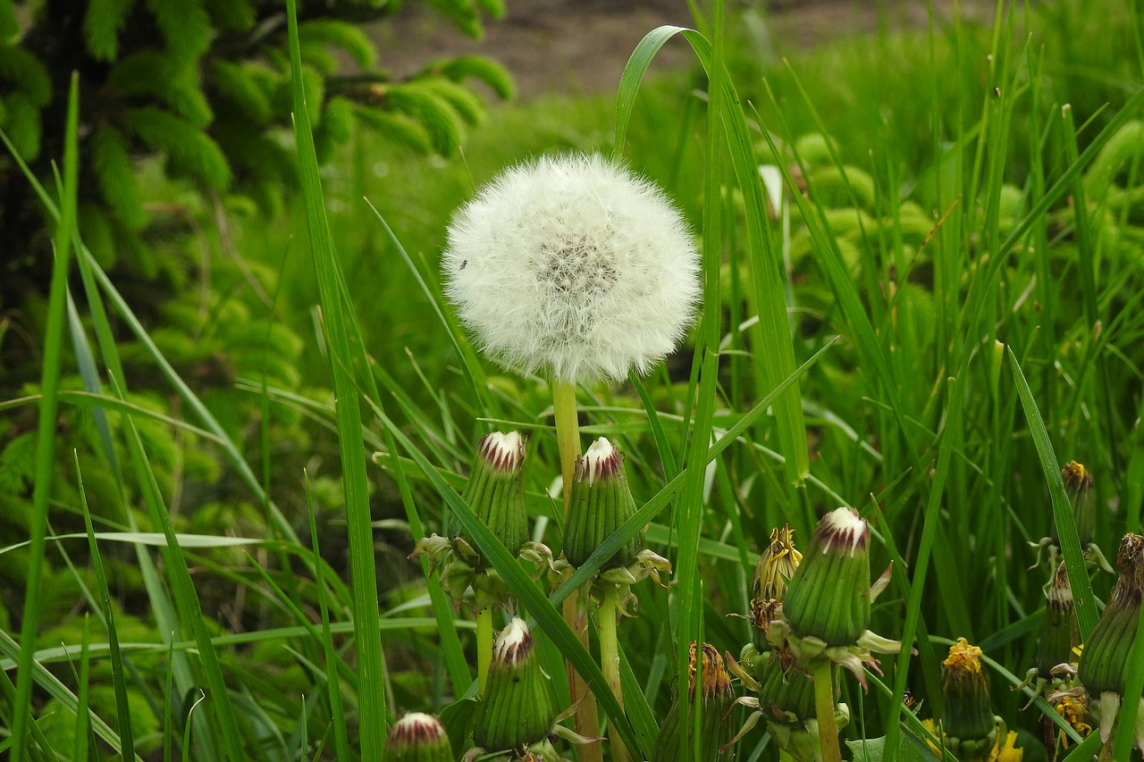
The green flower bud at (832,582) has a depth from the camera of 21.8 cm.
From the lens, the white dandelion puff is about 25.6 cm away.
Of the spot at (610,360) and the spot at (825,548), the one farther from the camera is the spot at (610,360).
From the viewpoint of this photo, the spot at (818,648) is 22.1 cm away.
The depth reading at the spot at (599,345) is 25.5 cm.
